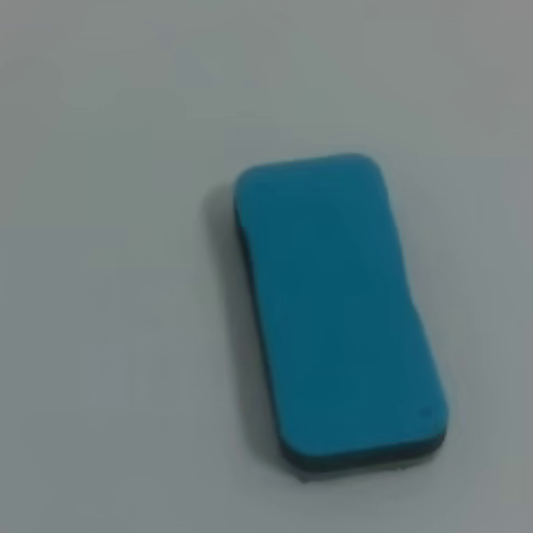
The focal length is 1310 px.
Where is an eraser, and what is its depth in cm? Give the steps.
Position in the image: (342, 316)
Edge pixels: (256, 330), (411, 298)
Apparent span = √((411 - 256)² + (330 - 298)²) = 158 px
Physical span ≈ 4.5 cm
Distance = focal length × physical span / apparent span = 1310 × 4.5 / 158 = 37.3 cm
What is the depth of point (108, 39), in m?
0.471
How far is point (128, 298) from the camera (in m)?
0.409
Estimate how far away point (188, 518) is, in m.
0.362
